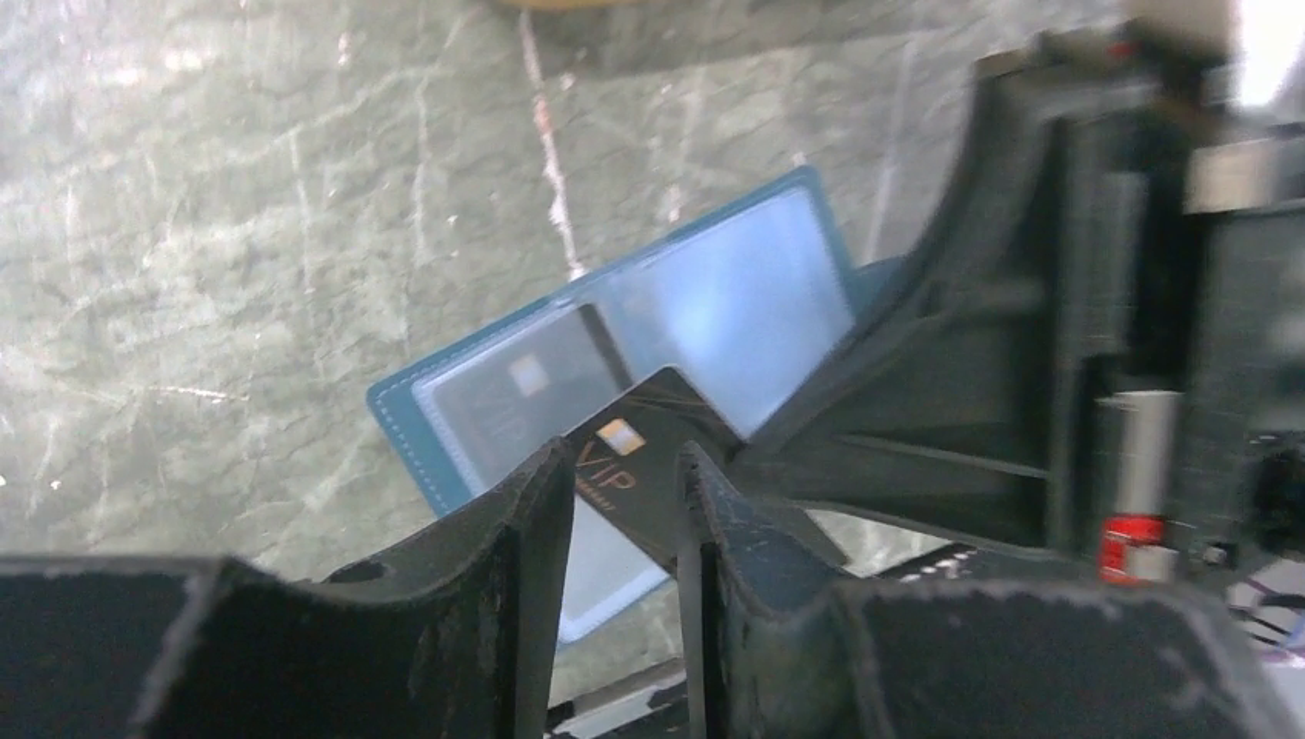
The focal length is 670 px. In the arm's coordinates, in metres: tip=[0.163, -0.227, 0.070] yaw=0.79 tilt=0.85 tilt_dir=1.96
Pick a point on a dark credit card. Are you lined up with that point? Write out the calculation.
Dark credit card: pixel (627, 442)
Where the gripper would land if lowered vertically: (551, 408)
Error right in the image ≈ 0.015 m
Error up in the image ≈ -0.006 m
Image right, in the arm's axes = (cos(yaw), sin(yaw)) = (cos(0.79), sin(0.79)) = (0.704, 0.710)
Image up, in the arm's axes = (-sin(yaw), cos(yaw)) = (-0.710, 0.704)
Move = error right · image right + error up · image up = 0.015 · (0.704, 0.710) + (-0.006) · (-0.710, 0.704) = (0.015, 0.006) m
Goal = tip + move = (0.163, -0.227) + (0.015, 0.006) = (0.178, -0.221) m
Length of the move = √(0.015² + 0.006²) = 0.016 m
Lined up (within 0.02 m)? 0.016 < 0.02, so yes
